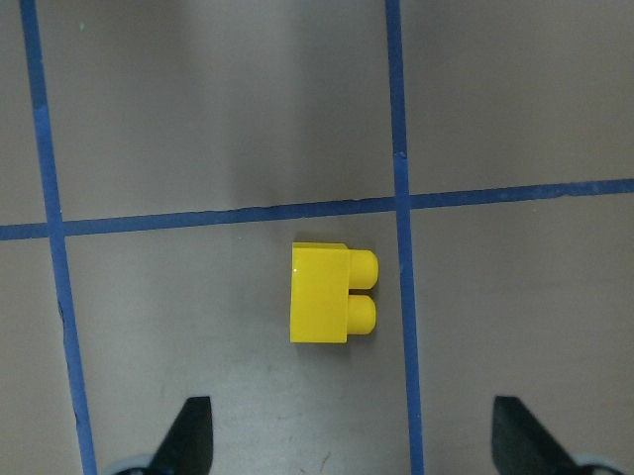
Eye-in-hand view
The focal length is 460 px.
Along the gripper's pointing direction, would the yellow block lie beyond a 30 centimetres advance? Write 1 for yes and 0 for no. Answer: 0
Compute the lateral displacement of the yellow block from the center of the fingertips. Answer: Estimate: 0.8 centimetres to the left.
